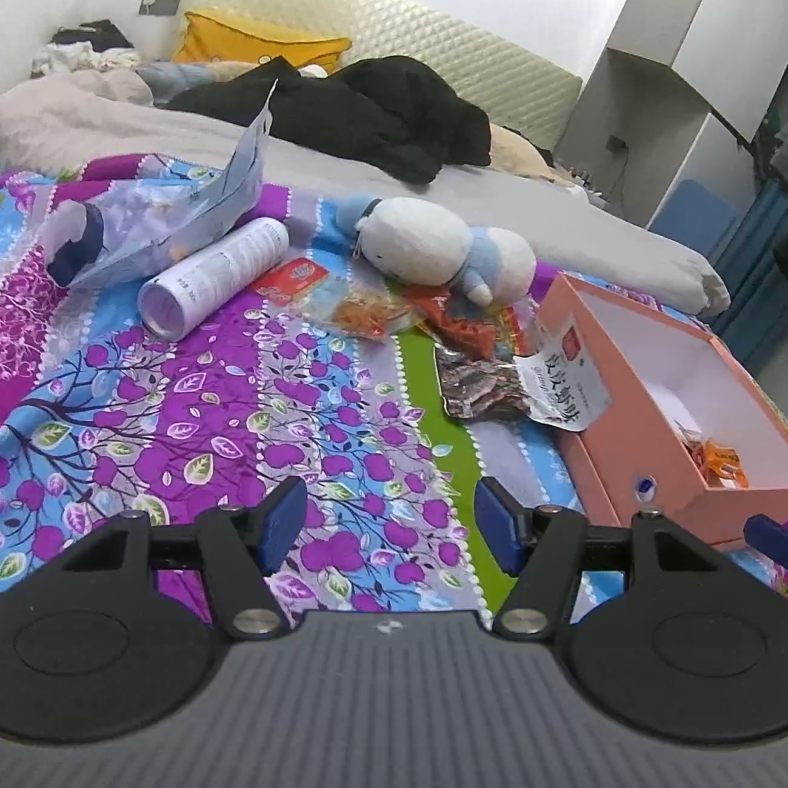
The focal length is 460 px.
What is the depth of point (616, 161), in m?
2.014
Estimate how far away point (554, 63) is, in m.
1.658
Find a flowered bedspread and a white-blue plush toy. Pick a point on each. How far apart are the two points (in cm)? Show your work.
Flowered bedspread: pixel (54, 417), depth ≈ 24.2 cm
White-blue plush toy: pixel (417, 242), depth ≈ 50.8 cm
Offset in the image plane ≈ 31.5 cm
Depth offset = 50.8 - 24.2 = 26.6 cm
Total distance = √(offset in the image plane² + depth offset²) = √(31.5² + 26.6²) = 41.2 cm
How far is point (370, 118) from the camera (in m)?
0.744
